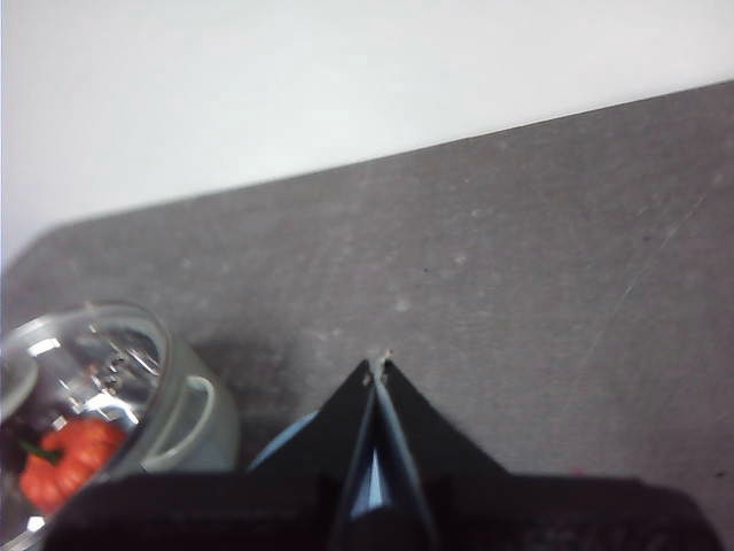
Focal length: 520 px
From the wrist camera view, how far is the orange pumpkin at pixel (72, 460) from the fingertips? In inches, please.

About 13.8 in from the orange pumpkin at pixel (72, 460).

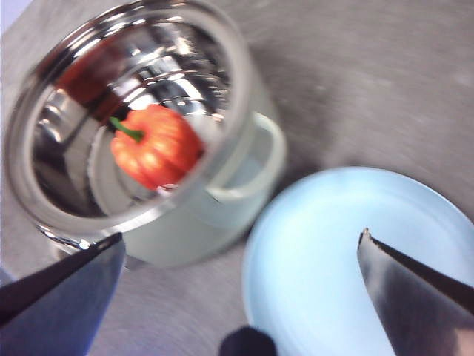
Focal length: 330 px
From the wrist camera view, how far is the open steamer at pixel (194, 215) from the fingertips? In inches, please.

About 4.9 in from the open steamer at pixel (194, 215).

